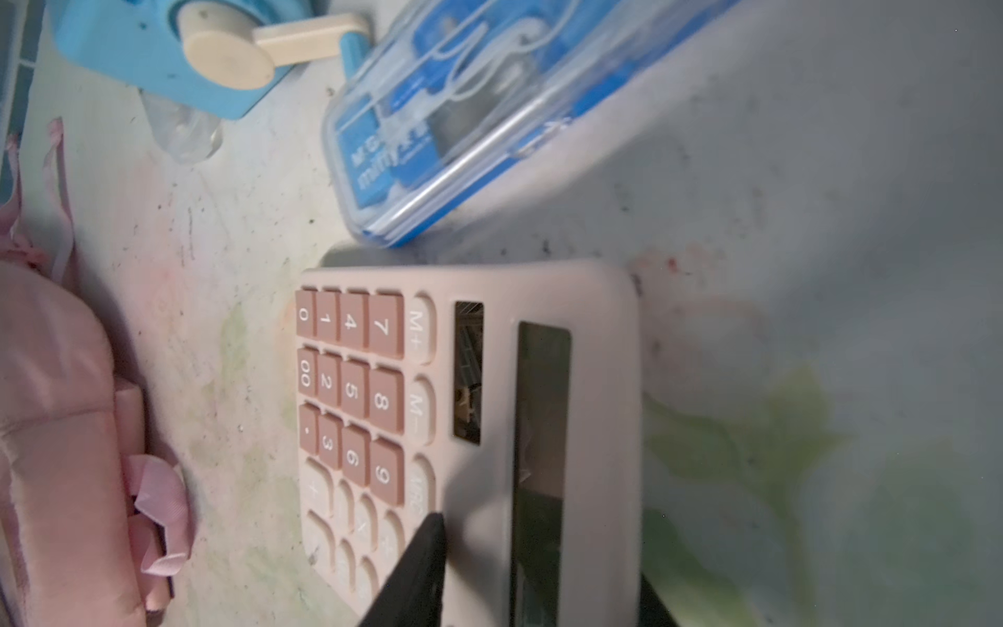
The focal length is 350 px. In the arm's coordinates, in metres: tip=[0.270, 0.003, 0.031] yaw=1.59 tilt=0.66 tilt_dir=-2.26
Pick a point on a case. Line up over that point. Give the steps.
Case: pixel (461, 119)
Going straight down, the gripper lands at: (506, 530)
Offset right in the picture ≈ -0.014 m
Offset up in the picture ≈ 0.103 m
Picture right, in the arm's axes = (cos(yaw), sin(yaw)) = (cos(1.59), sin(1.59)) = (-0.019, 1.000)
Picture up, in the arm's axes = (-sin(yaw), cos(yaw)) = (-1.000, -0.019)
Move = offset right × picture right + offset up × picture up = -0.014 × (-0.019, 1.000) + 0.103 × (-1.000, -0.019) = (-0.103, -0.016) m
New position = tip + move = (0.270, 0.003) + (-0.103, -0.016) = (0.167, -0.013) m
Distance to move = √((-0.103)² + (-0.016)²) = 0.104 m
Lined up to begin with (within 0.02 m)? 0.104 ≥ 0.02, so no
